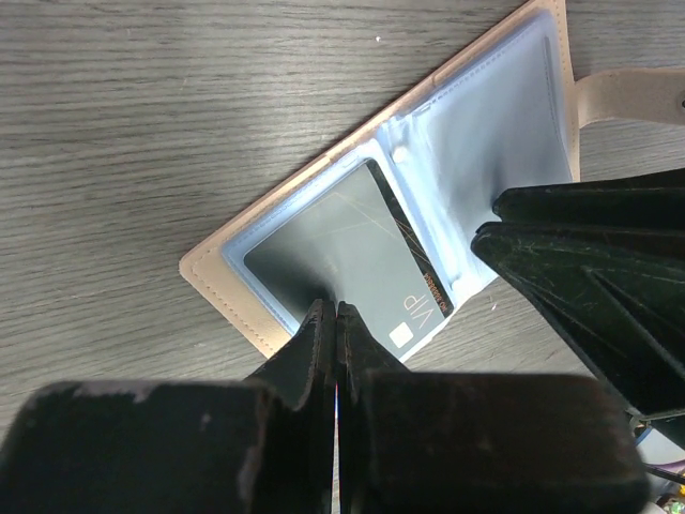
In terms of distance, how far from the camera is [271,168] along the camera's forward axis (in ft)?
0.420

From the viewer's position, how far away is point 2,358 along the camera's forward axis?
117 millimetres

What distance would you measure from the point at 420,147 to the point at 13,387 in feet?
0.479

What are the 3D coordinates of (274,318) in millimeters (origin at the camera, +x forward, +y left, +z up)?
(149, 24, -21)

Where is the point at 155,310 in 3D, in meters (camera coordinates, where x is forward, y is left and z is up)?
(0.132, 0.059, -0.016)

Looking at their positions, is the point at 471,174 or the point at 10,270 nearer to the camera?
the point at 10,270

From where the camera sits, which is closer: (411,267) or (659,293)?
(659,293)

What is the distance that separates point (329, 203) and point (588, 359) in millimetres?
103

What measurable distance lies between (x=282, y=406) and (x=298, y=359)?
0.053 m

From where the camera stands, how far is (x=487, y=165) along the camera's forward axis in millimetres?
159

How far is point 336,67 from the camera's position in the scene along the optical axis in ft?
0.405

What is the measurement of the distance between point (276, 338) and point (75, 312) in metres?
0.065

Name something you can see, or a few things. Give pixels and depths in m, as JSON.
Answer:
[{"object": "dark grey credit card", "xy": [333, 237], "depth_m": 0.144}]

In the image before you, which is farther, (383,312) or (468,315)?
(468,315)

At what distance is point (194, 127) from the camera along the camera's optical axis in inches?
4.45

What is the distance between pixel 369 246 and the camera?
15.1 cm

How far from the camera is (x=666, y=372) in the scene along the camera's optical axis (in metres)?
0.130

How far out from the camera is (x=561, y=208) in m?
0.148
